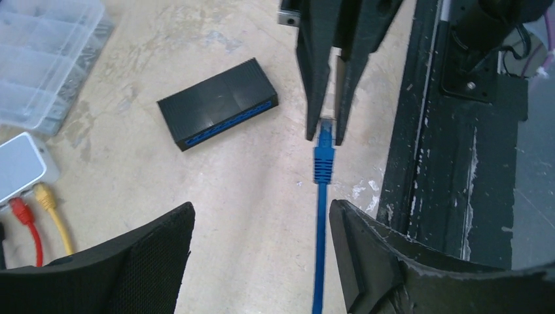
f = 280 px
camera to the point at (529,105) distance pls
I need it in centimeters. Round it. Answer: Approx. 36 cm.
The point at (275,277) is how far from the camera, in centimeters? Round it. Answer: Approx. 31 cm.
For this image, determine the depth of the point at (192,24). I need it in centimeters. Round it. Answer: Approx. 42 cm.
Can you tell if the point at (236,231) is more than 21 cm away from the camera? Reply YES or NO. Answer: YES.
